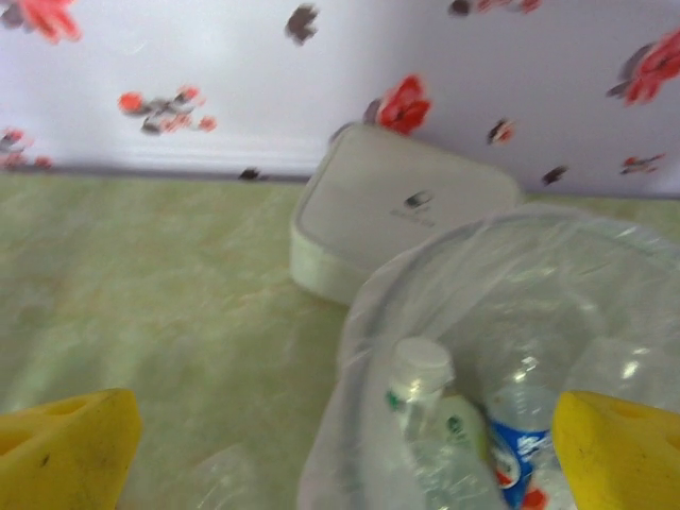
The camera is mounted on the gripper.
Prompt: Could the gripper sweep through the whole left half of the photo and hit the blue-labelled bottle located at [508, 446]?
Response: No.

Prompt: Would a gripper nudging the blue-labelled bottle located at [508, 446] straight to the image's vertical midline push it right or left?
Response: Left.

